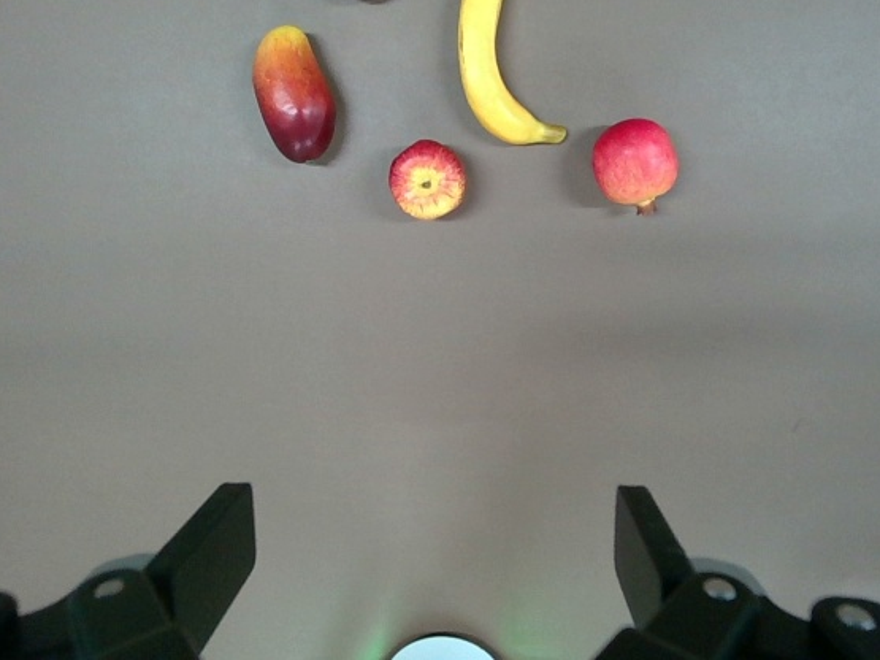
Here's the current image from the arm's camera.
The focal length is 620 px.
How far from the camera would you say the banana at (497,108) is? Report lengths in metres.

0.560

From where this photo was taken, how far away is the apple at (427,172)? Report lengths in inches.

21.7

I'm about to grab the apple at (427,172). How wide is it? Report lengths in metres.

0.067

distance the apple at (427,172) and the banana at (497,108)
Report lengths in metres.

0.087

